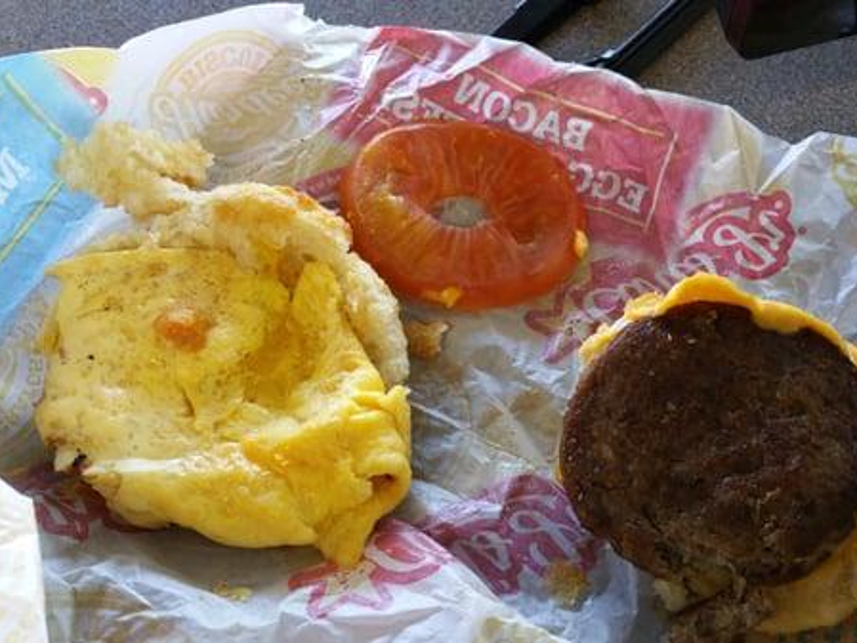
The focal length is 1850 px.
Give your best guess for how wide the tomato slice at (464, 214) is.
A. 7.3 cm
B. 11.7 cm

A

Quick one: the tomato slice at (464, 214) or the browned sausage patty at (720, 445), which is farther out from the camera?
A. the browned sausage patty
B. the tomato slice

B

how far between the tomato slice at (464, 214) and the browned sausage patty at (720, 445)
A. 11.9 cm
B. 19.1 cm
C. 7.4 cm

A

